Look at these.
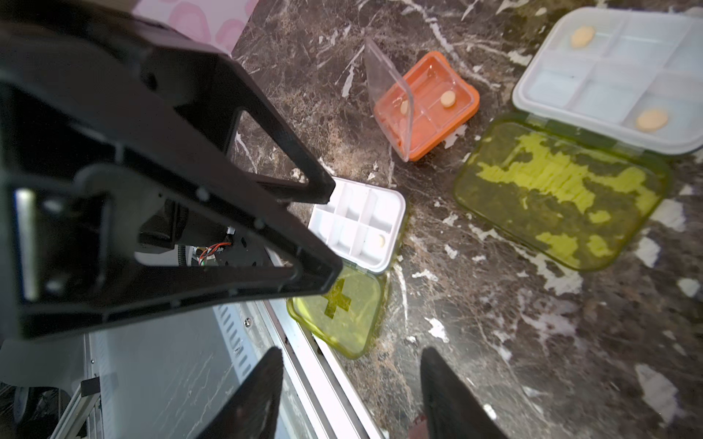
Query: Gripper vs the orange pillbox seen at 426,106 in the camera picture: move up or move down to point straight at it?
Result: Up from the camera's view.
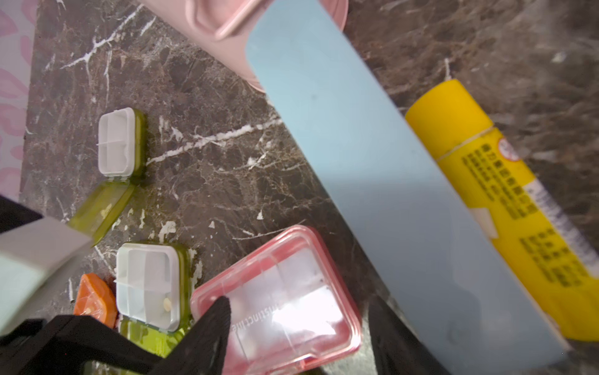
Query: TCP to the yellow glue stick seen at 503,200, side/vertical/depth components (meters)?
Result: Estimate: 0.073 m to the right, 0.051 m up and 0.003 m forward.
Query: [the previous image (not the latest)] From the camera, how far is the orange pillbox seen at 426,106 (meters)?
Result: Depth: 0.208 m.
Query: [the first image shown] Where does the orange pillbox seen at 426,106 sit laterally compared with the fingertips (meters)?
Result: Close to 0.063 m to the right.
